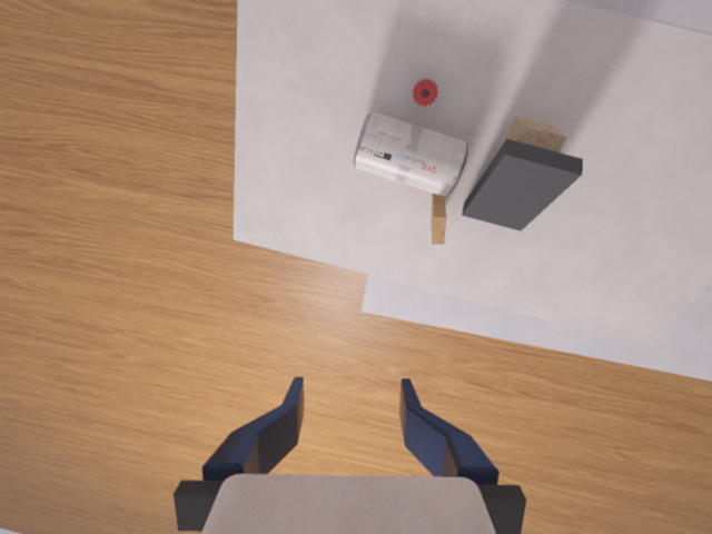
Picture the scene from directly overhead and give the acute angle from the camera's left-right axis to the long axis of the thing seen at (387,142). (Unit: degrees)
approximately 15 degrees
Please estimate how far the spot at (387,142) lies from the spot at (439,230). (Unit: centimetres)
approximately 11.6 cm
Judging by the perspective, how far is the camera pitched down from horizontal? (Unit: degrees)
approximately 56 degrees
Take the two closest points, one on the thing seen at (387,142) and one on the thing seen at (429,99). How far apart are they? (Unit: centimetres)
approximately 2.1 cm
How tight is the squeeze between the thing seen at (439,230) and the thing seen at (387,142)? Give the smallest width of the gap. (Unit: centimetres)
approximately 0.6 cm
